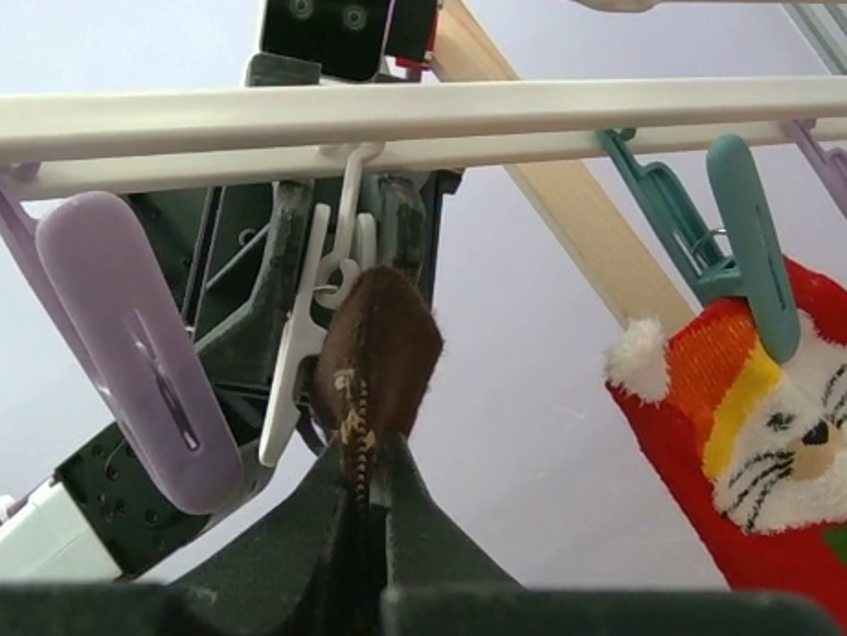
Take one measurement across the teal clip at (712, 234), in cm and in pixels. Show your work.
True size ~ 2.6 cm
Opposite edges: (670, 260), (767, 202)
Apparent size = sqrt((767 - 670)**2 + (260 - 202)**2) = 113 px
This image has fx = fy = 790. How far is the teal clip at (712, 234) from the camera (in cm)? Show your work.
Distance from the camera = focal length * true size / apparent size = 790 * 2.6 / 113 = 18.2 cm
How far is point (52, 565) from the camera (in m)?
0.331
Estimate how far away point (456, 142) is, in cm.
18.5
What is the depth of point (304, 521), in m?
0.101
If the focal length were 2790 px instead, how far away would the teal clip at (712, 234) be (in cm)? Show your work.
Distance from the camera = focal length * true size / apparent size = 2790 * 2.6 / 113 = 64.2 cm
